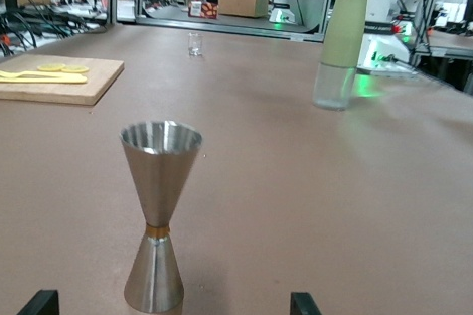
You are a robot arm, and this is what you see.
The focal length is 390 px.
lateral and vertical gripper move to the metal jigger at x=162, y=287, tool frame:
left 1.5 cm, down 3.4 cm
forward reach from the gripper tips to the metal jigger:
8.7 cm
